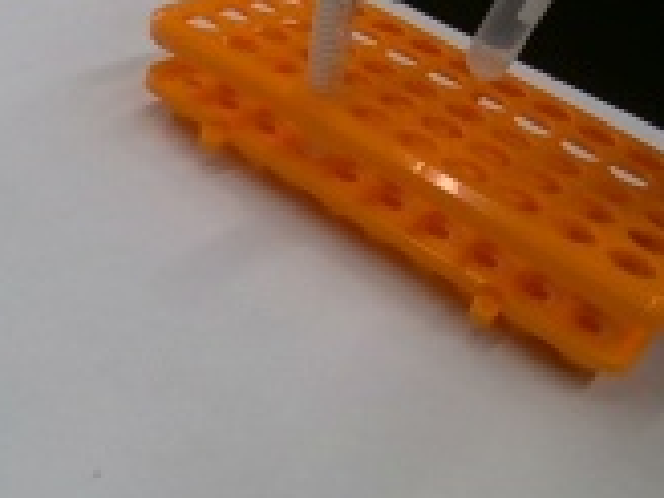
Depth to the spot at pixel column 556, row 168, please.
The depth is 370 millimeters.
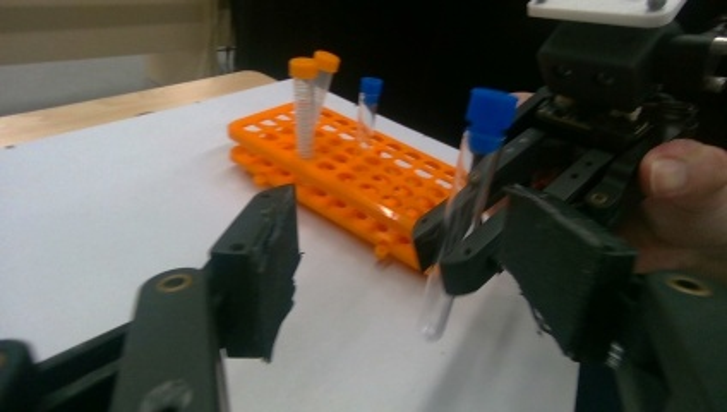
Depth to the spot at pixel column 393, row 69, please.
The depth is 1181 millimeters.
